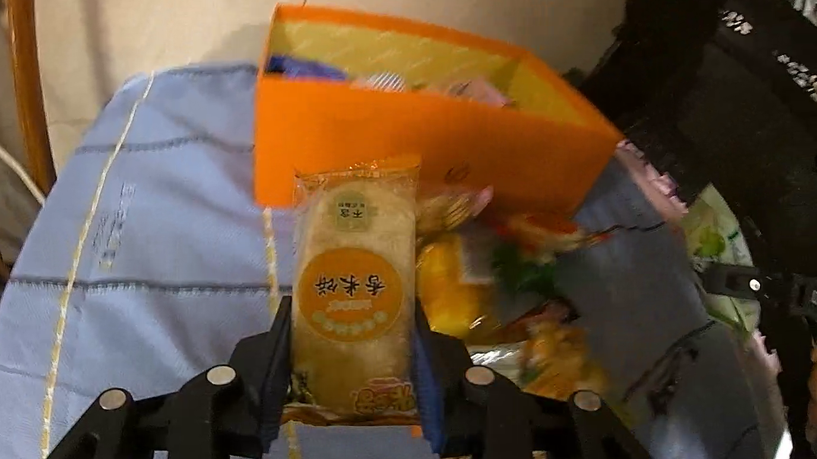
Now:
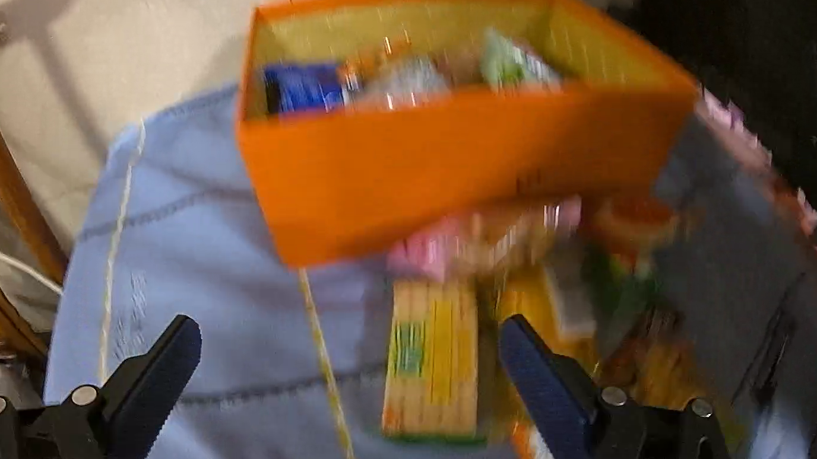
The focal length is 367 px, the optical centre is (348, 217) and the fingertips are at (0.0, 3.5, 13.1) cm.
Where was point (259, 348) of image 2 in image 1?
[220, 257]
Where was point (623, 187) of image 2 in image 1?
[541, 205]
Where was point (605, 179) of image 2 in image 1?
[527, 192]
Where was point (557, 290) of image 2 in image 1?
[465, 251]
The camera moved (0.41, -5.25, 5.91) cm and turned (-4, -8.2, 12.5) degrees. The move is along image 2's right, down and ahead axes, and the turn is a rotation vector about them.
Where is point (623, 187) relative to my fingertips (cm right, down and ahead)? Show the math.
Same point in image 1: (541, 205)
Lens distortion: significant, but it mostly cancels in the depth
Without the rotation = (541, 205) rotated by (4, 8.2, -12.5) degrees = (605, 125)
Parallax in y = 125 - 187 = -62 px
Pixels from centre = 125 - 217 = -92 px
Depth = (focal length · move down - pixels from centre · move ahead) / parallax = (367 · (-5.25) - (-92) · 5.91) / (-62) = (-1926.75 - (-543.72)) / (-62) = -1383.03 / (-62) = 22.3 cm
Right of the camera ≈ 21.1 cm
Down from the camera ≈ -2.3 cm
From the fingertips = (right, down, depth) - fingertips = (21.1, -2.3, 22.3) - (0.0, 3.5, 13.1) = (21.1, -5.8, 9.2) cm
Between the fingers? no
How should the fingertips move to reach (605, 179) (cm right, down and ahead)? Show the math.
Same point in image 1: (527, 192)
Lens distortion: significant, but it mostly cancels in the depth
Without the rotation = (527, 192) rotated by (4, 8.2, -12.5) degrees = (586, 115)
Parallax in y = 115 - 179 = -64 px
Pixels from centre = 115 - 217 = -102 px
Depth = (focal length · move down - pixels from centre · move ahead) / parallax = (367 · (-5.25) - (-102) · 5.91) / (-64) = (-1926.75 - (-602.82)) / (-64) = -1323.93 / (-64) = 20.7 cm
Right of the camera ≈ 17.7 cm
Down from the camera ≈ -2.6 cm
From the fingertips = (right, down, depth) - fingertips = (17.7, -2.6, 20.7) - (0.0, 3.5, 13.1) = (17.7, -6.1, 7.6) cm
Between the fingers? no
